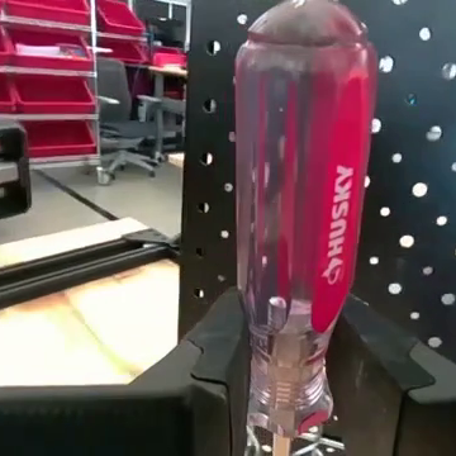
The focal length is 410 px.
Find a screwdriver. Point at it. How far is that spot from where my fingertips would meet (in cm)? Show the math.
Where the fingertips would meet: pixel (288, 299), depth ≈ 10.9 cm
Screwdriver: pixel (307, 55), depth ≈ 6.4 cm
Forward = object depth − fingertip depth = 6.4 − 10.9 = -4.5 cm
Right of the fingertips ≈ -0.1 cm
Down from the fingertips ≈ -4.6 cm
Straight-line distance = √(forward² + right² + down²) = √((-4.5)² + (-0.1)² + (-4.6)²) = 6.4 cm
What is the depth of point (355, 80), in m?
0.065
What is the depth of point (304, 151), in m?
0.068
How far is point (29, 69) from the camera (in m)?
2.928
